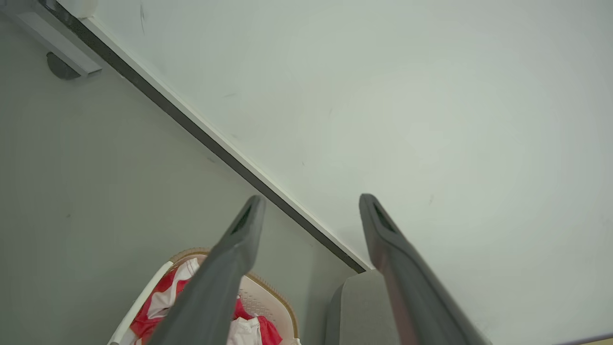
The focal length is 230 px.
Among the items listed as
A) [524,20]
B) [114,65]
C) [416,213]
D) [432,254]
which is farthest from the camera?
[432,254]

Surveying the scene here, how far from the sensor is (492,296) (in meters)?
1.001

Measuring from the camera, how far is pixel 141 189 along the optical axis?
52.8cm

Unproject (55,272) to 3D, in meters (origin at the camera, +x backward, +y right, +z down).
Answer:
(-0.357, -0.410, 0.147)

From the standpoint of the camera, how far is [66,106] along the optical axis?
48.6 cm

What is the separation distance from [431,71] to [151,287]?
0.680 m

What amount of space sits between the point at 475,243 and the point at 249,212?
993 mm

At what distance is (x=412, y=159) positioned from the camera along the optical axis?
0.675 metres

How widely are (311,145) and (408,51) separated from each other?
335mm

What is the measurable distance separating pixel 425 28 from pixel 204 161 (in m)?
0.663

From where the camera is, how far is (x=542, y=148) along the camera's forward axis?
0.599 metres

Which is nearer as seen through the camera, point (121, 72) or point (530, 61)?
point (530, 61)

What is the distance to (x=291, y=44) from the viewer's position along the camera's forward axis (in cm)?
54.1

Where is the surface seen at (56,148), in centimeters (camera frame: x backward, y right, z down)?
(-43.9, -49.6, -6.9)

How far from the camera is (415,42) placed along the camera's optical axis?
0.507 metres

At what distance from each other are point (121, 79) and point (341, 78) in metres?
0.595

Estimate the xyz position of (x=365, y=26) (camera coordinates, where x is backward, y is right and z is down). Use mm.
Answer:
(-502, 129, -343)

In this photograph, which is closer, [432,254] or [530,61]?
[530,61]

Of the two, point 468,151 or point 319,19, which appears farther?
point 468,151

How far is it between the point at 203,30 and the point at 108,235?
1.639ft

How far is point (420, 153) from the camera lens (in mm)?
659

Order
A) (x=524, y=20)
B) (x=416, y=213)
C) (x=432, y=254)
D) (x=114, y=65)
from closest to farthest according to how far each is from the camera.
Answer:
(x=524, y=20) < (x=114, y=65) < (x=416, y=213) < (x=432, y=254)

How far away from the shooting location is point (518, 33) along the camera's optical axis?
1.530 ft
